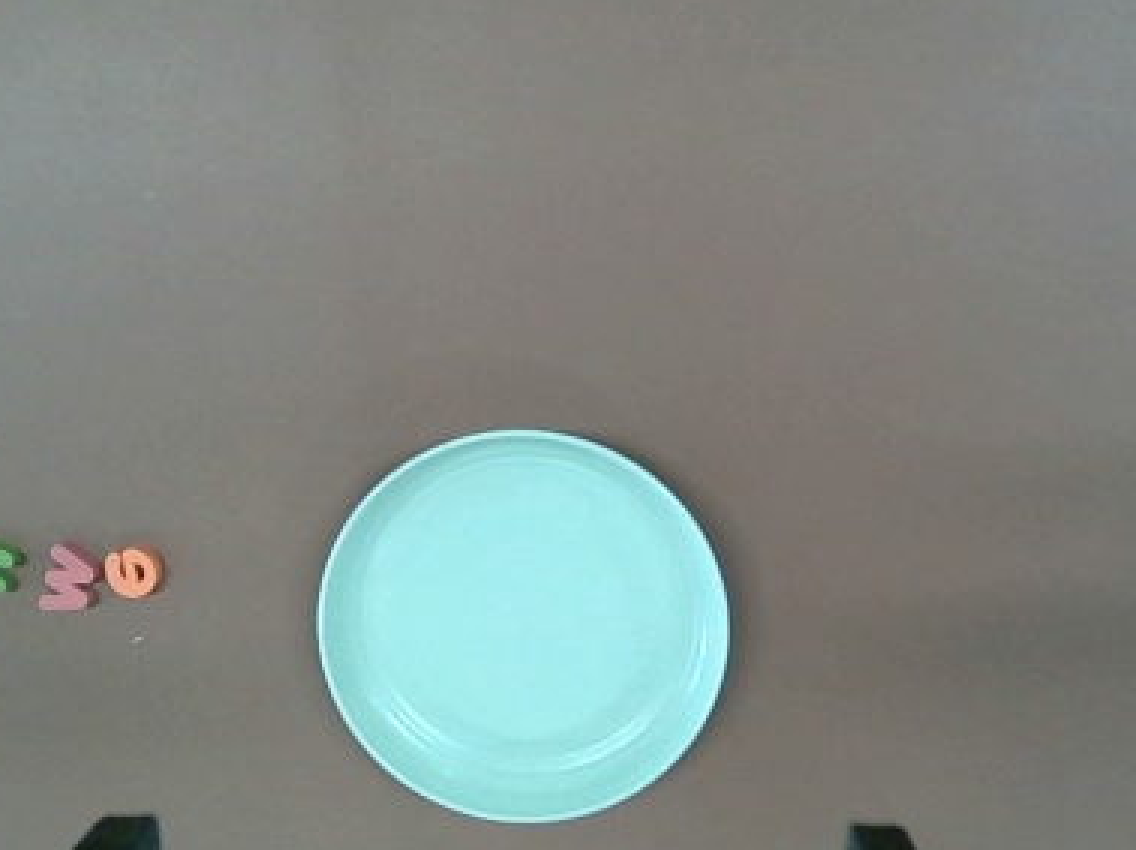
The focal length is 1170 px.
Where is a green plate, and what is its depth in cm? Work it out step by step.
Pixel: (527, 623)
Endpoints: (317, 626), (731, 626)
Span in the image = 731 − 317 = 414 px
Real span ≈ 20.1 cm
Distance = focal length × real span / span in the image = 1170 × 20.1 / 414 = 56.8 cm
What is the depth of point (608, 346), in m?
0.558
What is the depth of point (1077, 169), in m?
0.535
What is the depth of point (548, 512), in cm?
56.8
